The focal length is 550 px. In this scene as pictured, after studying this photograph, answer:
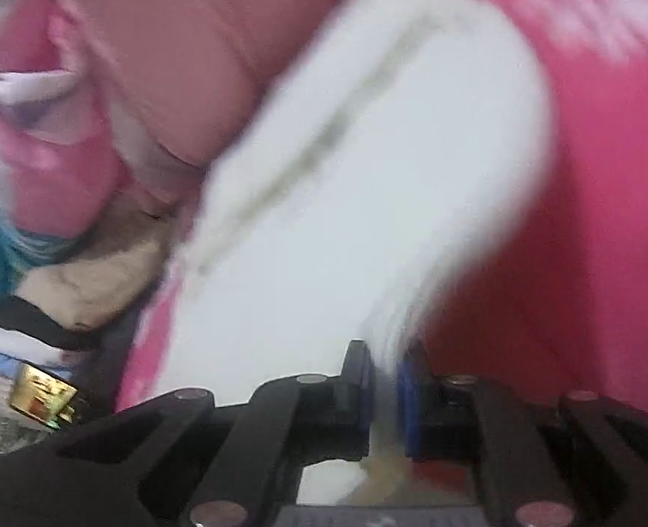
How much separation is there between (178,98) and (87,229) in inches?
13.69

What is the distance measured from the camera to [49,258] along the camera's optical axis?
899mm

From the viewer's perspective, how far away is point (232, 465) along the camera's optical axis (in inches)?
2.76

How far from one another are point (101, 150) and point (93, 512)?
74.8 centimetres

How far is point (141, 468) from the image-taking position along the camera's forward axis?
6.7 centimetres

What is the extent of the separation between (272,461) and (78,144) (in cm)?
73.8

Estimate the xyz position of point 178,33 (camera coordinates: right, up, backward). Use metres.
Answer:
(-0.170, 0.257, -0.574)

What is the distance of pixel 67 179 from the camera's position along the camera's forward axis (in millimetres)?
751

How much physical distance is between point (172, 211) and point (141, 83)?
29.9 centimetres

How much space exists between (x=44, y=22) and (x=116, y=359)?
46.6cm

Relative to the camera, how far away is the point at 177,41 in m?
0.58

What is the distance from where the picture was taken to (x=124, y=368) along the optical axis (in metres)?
0.73

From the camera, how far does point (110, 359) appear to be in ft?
2.44

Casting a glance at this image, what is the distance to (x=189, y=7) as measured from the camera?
21.99 inches

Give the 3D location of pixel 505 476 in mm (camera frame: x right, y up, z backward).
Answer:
(23, -28, -65)

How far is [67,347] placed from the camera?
2.390 ft

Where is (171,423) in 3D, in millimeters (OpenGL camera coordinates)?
(-24, -25, -82)

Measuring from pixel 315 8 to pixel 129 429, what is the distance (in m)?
0.62
